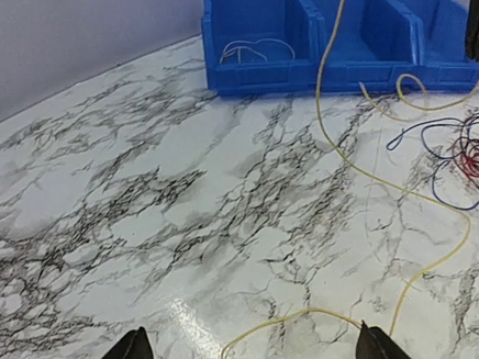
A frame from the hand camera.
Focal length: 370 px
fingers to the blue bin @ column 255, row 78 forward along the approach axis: 43.0 cm
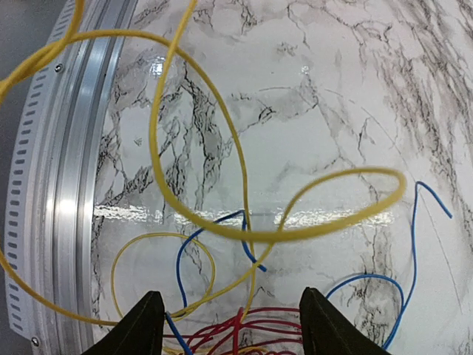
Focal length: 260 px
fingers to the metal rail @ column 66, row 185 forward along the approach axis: 10.2 cm
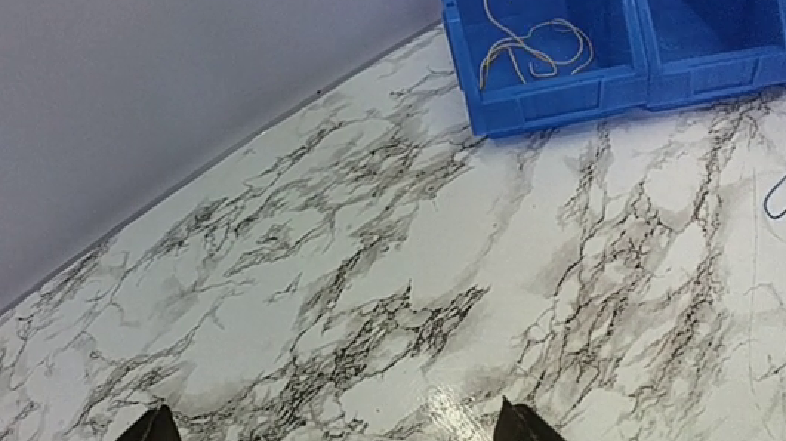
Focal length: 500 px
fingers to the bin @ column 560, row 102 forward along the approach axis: 29.6 cm
